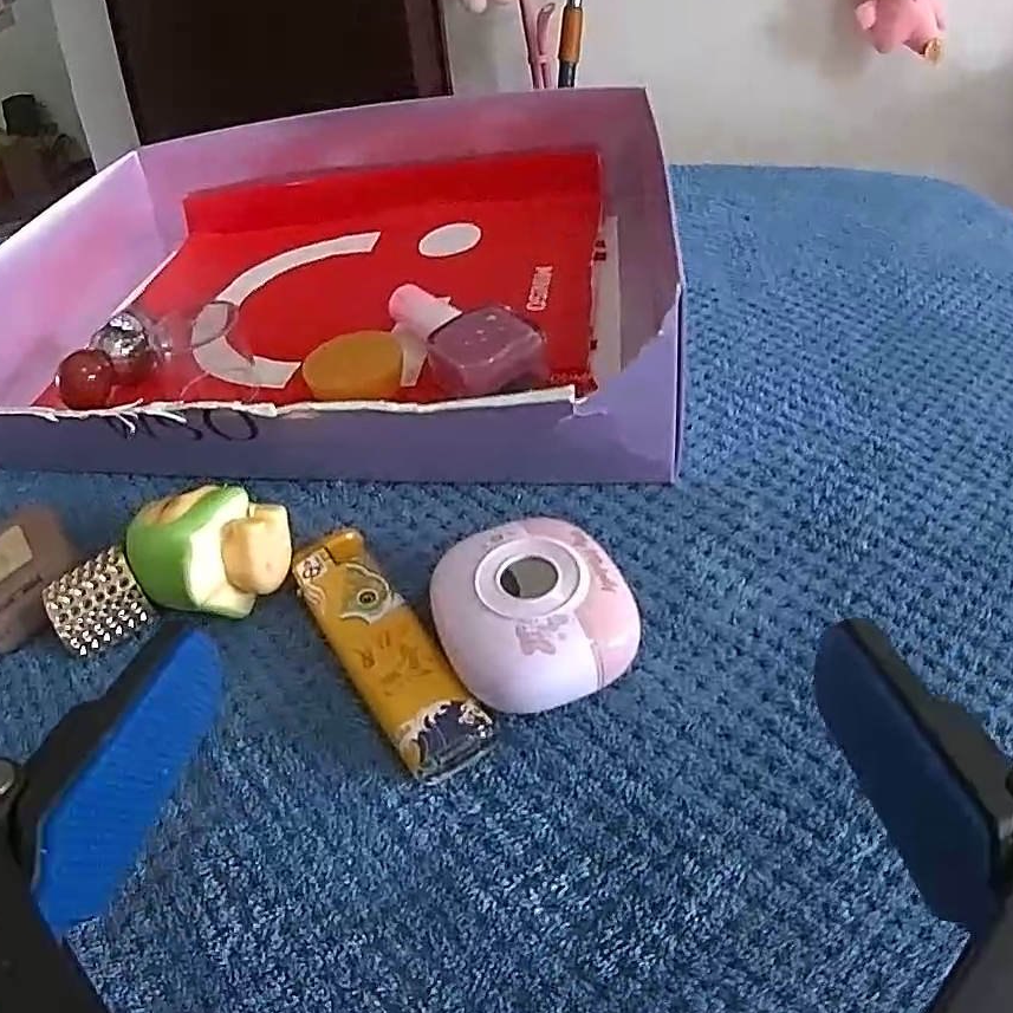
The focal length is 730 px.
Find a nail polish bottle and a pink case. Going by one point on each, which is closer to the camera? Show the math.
Nail polish bottle: pixel (484, 351), depth ≈ 25.2 cm
Pink case: pixel (536, 618), depth ≈ 15.9 cm
Depths: 15.9 < 25.2
Answer: pink case
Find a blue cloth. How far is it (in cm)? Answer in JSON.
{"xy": [654, 917], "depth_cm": 12.1}
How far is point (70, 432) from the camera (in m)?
0.23
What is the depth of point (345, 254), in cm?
37.4
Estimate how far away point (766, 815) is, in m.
0.14
